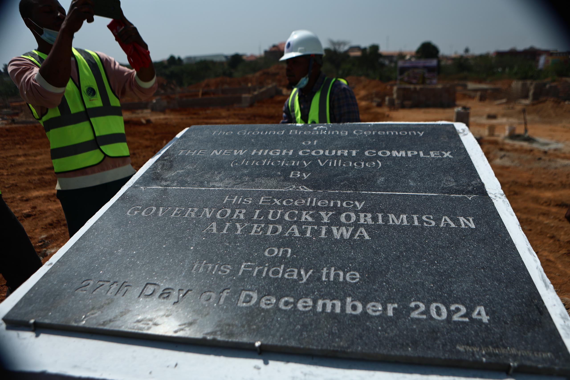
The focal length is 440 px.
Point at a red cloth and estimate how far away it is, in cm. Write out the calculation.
Position in the image: (131, 48)
Opposite edges: (110, 21), (146, 66)
Apparent size = √((146 − 110)² + (66 − 21)²) = 58 px
Actual size ≈ 28.8 cm
Distance from the camera = focal length × actual size ÷ apparent size = 440 × 28.8 ÷ 58 = 218.5 cm
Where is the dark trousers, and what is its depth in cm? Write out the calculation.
Position in the image: (86, 202)
Opposite edges: (65, 215), (131, 176)
Apparent size = √((131 − 65)² + (215 − 176)²) = 77 px
Actual size ≈ 40.0 cm
Distance from the camera = focal length × actual size ÷ apparent size = 440 × 40.0 ÷ 77 = 228.6 cm
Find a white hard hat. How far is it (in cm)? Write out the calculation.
Position in the image: (302, 44)
Opposite edges: (285, 48), (320, 41)
Apparent size = √((320 − 285)² + (48 − 41)²) = 36 px
Actual size ≈ 22.8 cm
Distance from the camera = focal length × actual size ÷ apparent size = 440 × 22.8 ÷ 36 = 278.7 cm
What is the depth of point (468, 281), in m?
1.414
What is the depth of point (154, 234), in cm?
168.9
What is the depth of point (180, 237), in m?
1.661
